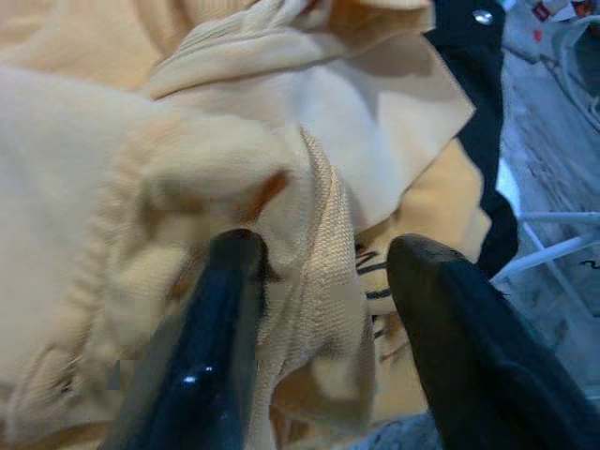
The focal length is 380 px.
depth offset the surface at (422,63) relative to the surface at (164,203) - 0.060 metres
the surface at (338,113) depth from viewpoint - 0.126 metres
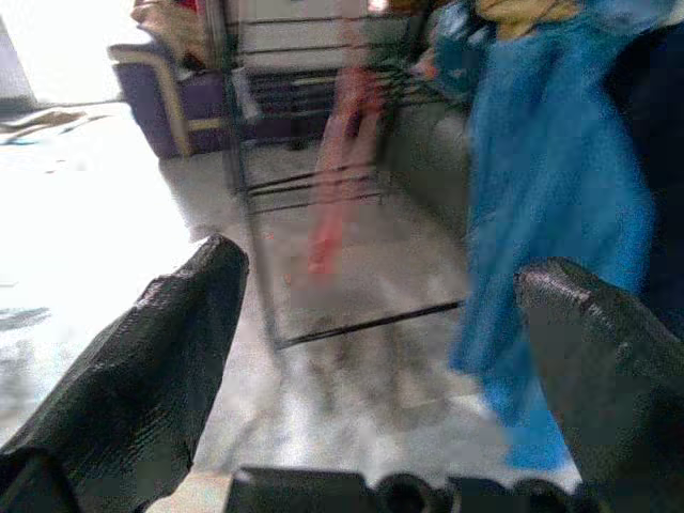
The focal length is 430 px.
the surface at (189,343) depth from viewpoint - 0.071 metres
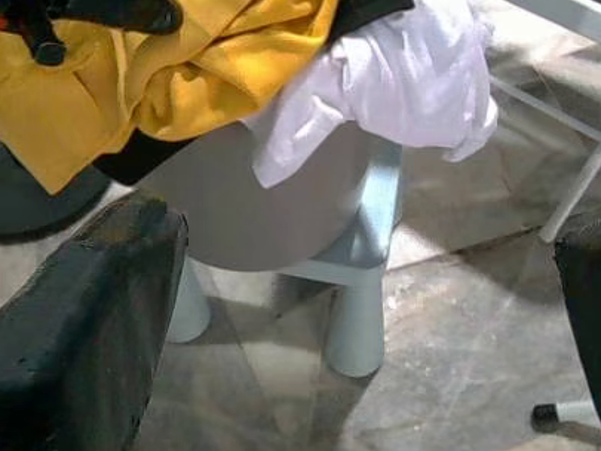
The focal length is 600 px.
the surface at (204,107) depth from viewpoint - 0.340 metres
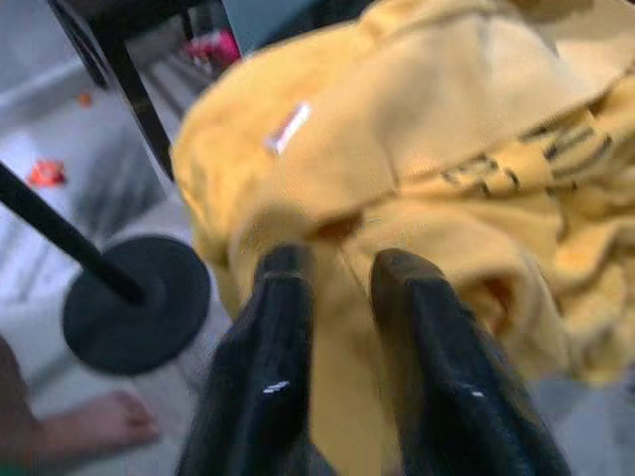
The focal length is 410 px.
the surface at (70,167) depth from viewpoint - 0.996 metres
